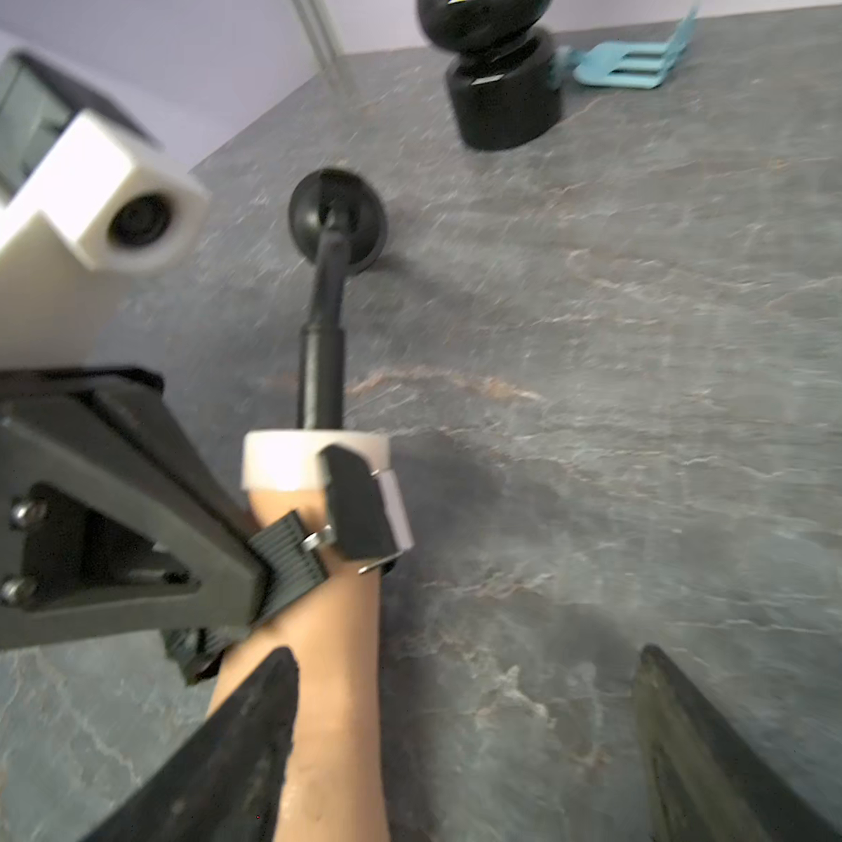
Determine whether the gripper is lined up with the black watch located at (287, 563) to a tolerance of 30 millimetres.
No.
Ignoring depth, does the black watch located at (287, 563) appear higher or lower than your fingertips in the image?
Higher.
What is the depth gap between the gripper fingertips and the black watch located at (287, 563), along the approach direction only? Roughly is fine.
~4 centimetres.
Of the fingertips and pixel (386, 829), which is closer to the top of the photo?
The fingertips.
